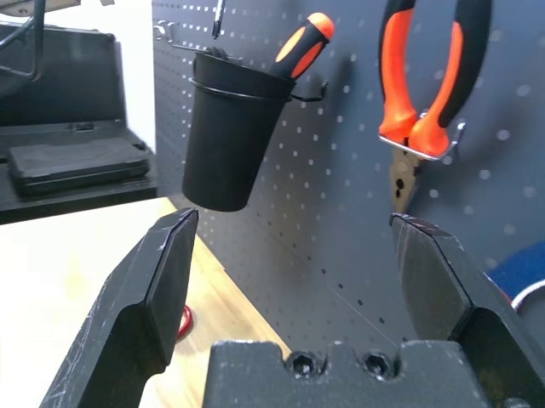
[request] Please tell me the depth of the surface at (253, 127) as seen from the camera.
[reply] 26.4 cm
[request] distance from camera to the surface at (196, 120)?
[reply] 27.4 cm
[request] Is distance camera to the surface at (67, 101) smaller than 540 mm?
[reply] Nope
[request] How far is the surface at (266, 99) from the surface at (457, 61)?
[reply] 12.9 cm
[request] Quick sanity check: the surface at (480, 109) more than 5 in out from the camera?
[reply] Yep
